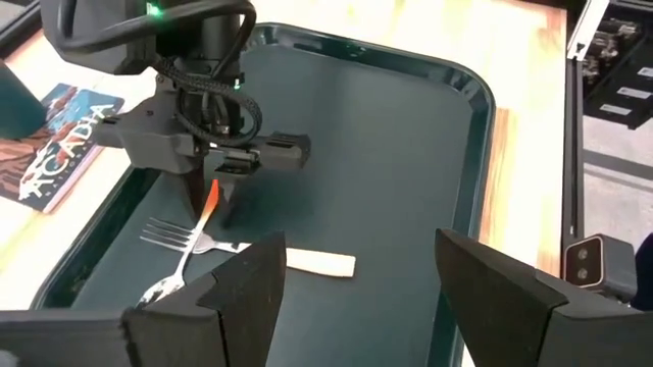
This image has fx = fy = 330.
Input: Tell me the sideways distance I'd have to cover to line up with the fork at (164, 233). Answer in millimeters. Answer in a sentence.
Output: To line the gripper up with the fork at (164, 233), it needs to move 176 mm left.
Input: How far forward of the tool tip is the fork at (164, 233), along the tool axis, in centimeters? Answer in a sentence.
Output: Only counting the approach direction, the fork at (164, 233) is forward of the fingertip plane by 19.7 cm.
